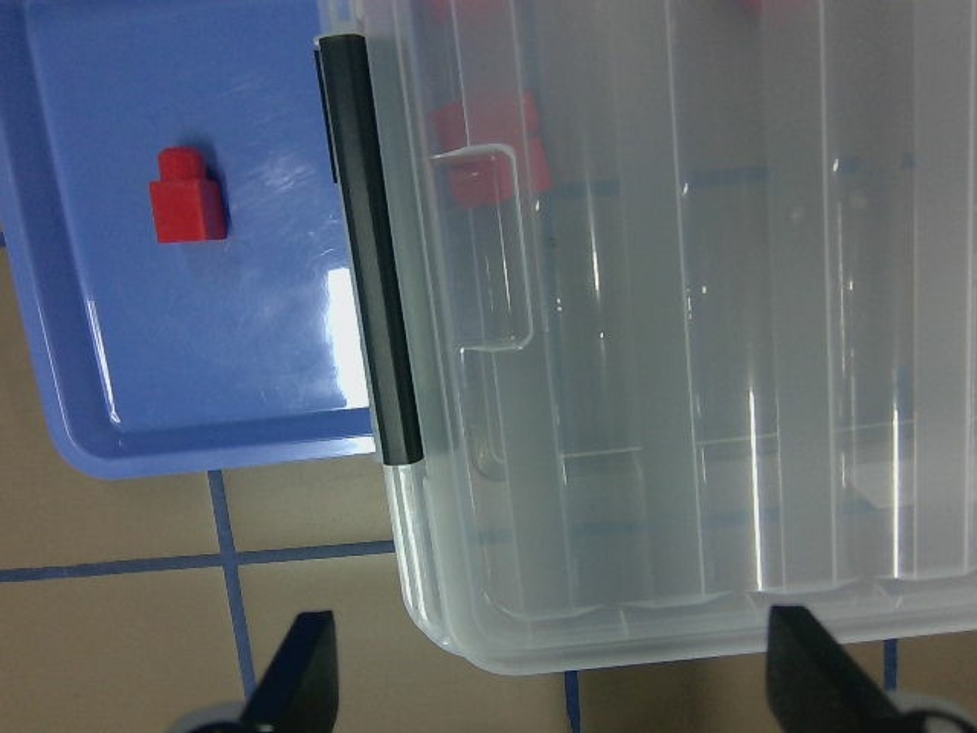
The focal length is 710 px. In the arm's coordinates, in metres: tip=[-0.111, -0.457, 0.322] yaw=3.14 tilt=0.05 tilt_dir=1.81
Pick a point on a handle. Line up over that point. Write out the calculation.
Handle: at (344, 67)
Spot straight below the gripper: (508, 377)
Gap right in the image: about -0.065 m
Gap up in the image: about 0.156 m
Image right, in the arm's axes = (cos(yaw), sin(yaw)) = (cos(3.14), sin(3.14)) = (-1.000, 0.002)
Image up, in the arm's axes = (-sin(yaw), cos(yaw)) = (-0.002, -1.000)
Move = gap right * image right + gap up * image up = -0.065 * (-1.000, 0.002) + 0.156 * (-0.002, -1.000) = (0.065, -0.156) m
Target = tip + move = (-0.111, -0.457) + (0.065, -0.156) = (-0.046, -0.613) m
Distance to move = sqrt(0.065^2 + (-0.156)^2) = 0.169 m
Already lined up (within 0.02 m)? 0.169 >= 0.02, so no
